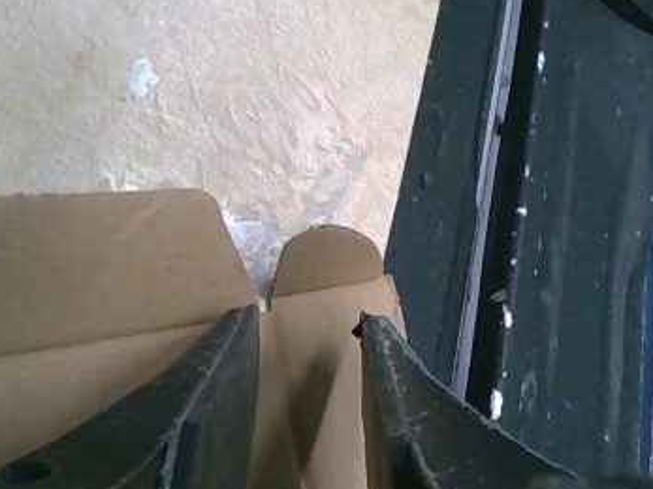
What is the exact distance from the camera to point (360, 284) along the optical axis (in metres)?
0.173

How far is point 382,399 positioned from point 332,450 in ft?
0.207

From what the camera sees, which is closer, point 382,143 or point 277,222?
point 277,222

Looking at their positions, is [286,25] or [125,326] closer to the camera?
[125,326]

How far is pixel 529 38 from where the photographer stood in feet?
0.792

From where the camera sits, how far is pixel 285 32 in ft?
0.597

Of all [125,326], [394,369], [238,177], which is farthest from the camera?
[238,177]

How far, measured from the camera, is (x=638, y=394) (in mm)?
222

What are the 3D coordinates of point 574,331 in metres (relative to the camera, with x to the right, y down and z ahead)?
(0.073, 0.025, 0.214)

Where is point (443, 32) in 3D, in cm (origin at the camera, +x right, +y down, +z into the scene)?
(3.6, -6.5, 22.0)

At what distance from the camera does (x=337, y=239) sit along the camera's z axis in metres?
0.174

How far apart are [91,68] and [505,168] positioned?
126mm

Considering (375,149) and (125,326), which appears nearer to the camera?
(125,326)

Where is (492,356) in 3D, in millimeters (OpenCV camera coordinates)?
(45, 30, 198)

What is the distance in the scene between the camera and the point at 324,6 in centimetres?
19.1

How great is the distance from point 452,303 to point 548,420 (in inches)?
1.66

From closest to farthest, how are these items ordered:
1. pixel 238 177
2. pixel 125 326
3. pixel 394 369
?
1. pixel 394 369
2. pixel 125 326
3. pixel 238 177

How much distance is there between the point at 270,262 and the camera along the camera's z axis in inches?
6.45

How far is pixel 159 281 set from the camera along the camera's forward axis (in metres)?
0.146

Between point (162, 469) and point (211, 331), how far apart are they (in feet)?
0.180

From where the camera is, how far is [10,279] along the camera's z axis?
5.15 inches

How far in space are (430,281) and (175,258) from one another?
7.2cm

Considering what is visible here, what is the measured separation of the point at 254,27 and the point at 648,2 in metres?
0.173
